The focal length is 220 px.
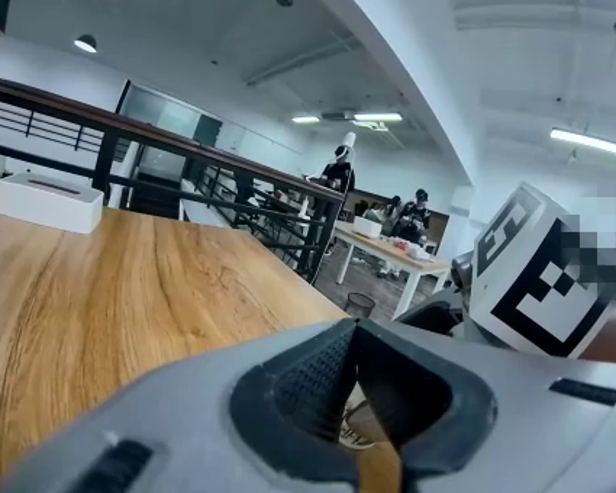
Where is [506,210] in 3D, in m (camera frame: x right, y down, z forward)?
(0.122, -0.018, 0.100)

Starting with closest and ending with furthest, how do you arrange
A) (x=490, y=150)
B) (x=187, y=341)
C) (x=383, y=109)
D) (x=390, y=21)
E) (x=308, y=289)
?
(x=187, y=341) < (x=308, y=289) < (x=390, y=21) < (x=490, y=150) < (x=383, y=109)

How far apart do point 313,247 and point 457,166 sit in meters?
2.978

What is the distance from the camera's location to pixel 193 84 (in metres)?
4.430

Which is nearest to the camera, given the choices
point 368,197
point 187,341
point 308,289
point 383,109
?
point 187,341

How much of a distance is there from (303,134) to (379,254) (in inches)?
217.92

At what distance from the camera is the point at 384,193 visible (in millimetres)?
4796

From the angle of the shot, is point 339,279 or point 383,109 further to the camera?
point 383,109

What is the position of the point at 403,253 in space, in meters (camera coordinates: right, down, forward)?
(0.657, 0.058, 1.423)

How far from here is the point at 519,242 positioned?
67 millimetres

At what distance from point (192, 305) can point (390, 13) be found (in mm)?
1977

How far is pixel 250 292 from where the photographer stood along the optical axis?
395 millimetres

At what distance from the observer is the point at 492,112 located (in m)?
2.357

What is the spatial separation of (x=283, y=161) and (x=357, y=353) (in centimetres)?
637.9

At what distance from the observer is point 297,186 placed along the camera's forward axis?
4.005 ft

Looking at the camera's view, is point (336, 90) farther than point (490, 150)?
Yes

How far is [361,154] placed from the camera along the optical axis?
5.184 metres

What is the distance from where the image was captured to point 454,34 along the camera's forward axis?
1402 mm

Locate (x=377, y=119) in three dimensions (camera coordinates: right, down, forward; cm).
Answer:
(135.5, -258.5, 380.5)

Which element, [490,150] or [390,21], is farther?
[490,150]

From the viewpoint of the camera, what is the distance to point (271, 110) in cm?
585.5

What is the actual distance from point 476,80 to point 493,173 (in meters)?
1.892

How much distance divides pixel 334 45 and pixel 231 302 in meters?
4.045
